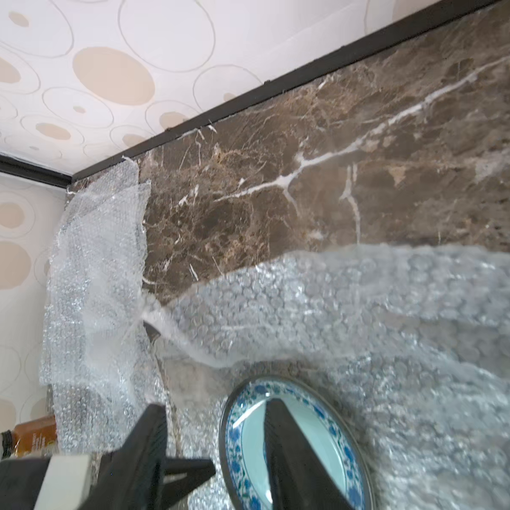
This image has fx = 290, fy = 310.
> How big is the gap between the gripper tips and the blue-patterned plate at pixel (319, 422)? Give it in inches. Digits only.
8.2
